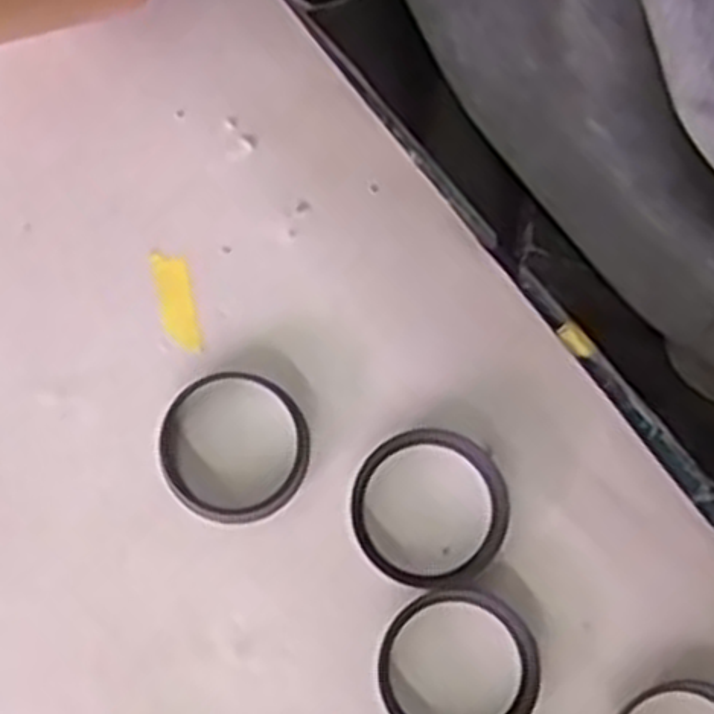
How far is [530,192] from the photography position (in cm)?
47.5

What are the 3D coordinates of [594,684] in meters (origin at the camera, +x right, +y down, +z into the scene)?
(0.067, 0.092, 0.331)

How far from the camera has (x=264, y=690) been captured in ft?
1.08

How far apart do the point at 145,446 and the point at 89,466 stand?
0.02 meters

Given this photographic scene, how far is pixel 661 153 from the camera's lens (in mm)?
443

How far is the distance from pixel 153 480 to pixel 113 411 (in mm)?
24

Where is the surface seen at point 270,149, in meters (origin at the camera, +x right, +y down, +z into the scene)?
(-0.027, -0.064, 0.360)

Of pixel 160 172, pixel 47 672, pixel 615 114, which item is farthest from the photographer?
pixel 615 114

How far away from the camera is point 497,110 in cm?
46.9

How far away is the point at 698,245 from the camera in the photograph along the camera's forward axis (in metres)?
0.44

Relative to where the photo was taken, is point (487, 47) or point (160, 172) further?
point (487, 47)

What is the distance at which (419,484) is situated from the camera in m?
0.34

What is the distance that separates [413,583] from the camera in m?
0.33

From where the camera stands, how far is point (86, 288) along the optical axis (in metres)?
0.35

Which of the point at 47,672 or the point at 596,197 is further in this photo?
the point at 596,197

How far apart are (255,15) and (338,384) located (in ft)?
0.40

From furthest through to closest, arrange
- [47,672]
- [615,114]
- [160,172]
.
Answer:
[615,114], [160,172], [47,672]

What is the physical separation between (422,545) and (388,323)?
0.07 meters

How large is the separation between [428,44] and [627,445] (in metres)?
0.22

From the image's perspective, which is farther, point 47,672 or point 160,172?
point 160,172

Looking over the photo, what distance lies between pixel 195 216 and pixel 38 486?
0.09 m

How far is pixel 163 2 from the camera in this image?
36.8 centimetres

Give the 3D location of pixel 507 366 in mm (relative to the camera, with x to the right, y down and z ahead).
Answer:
(45, 3, 349)
